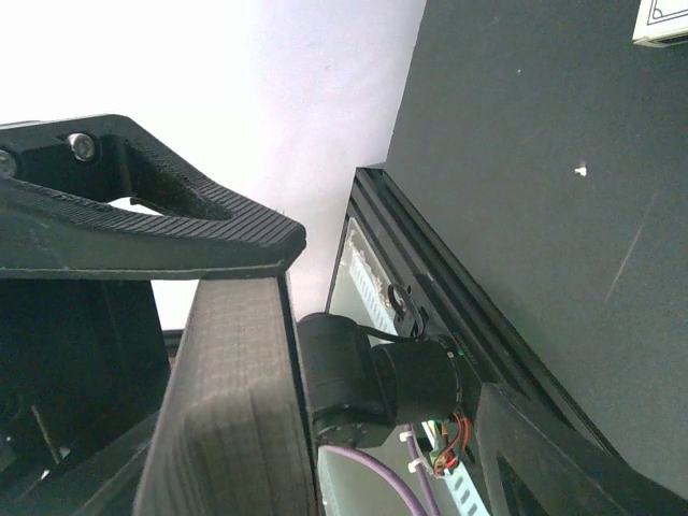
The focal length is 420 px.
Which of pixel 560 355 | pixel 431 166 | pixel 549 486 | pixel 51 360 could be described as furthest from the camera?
pixel 431 166

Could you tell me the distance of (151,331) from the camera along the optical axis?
5.63 inches

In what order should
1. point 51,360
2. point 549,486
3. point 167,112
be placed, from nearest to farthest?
point 549,486 → point 51,360 → point 167,112

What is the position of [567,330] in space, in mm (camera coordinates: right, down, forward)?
(133, 42, 244)

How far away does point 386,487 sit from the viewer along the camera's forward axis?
0.48 metres

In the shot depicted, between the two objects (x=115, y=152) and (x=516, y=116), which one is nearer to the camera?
(x=115, y=152)

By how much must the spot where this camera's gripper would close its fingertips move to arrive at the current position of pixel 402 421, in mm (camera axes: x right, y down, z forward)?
(43, 85, 211)

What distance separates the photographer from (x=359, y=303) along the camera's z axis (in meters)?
0.56

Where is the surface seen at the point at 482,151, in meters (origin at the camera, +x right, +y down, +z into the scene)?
(0.108, -0.082, 0.318)

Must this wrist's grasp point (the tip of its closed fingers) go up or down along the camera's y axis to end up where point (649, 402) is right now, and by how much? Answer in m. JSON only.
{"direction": "down", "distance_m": 0.035}

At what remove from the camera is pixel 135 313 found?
0.14 meters

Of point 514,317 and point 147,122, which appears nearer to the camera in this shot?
point 514,317

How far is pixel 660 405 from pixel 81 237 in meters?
0.24

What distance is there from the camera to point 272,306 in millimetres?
68

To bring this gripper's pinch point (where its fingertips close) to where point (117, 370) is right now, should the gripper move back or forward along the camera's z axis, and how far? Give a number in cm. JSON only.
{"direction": "forward", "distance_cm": 3.7}

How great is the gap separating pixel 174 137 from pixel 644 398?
1.624ft

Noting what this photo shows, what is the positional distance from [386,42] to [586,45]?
0.965 ft

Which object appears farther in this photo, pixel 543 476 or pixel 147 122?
pixel 147 122

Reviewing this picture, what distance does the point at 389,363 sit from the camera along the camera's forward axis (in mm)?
307

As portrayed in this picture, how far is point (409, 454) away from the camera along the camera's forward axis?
1.392ft

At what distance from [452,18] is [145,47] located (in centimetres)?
30.6

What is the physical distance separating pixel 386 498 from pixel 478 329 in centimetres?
28.5

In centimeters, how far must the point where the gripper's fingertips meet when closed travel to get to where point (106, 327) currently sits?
7.9

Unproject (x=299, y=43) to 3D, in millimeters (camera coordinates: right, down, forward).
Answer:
(-44, -238, 461)

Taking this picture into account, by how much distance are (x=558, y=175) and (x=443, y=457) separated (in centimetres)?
23.0

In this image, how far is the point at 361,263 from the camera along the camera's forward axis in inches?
21.45

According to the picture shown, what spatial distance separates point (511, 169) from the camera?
0.29m
